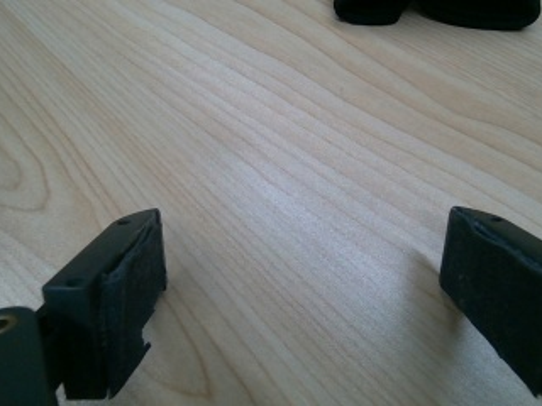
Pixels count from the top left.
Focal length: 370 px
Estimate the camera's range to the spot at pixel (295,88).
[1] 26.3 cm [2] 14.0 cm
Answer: 2
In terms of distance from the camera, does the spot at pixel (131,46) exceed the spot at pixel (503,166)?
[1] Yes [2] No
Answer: 1
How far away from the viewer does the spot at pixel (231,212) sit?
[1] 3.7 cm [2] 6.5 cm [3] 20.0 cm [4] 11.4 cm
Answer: 4
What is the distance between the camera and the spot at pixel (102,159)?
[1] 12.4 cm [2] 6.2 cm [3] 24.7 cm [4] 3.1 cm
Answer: 1
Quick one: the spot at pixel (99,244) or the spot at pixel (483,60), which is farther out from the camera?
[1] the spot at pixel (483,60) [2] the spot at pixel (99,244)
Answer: 1
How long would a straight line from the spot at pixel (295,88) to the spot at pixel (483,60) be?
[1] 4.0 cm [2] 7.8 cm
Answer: 2
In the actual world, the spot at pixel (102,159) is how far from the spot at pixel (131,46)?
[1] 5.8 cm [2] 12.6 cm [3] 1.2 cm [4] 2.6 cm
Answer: 1
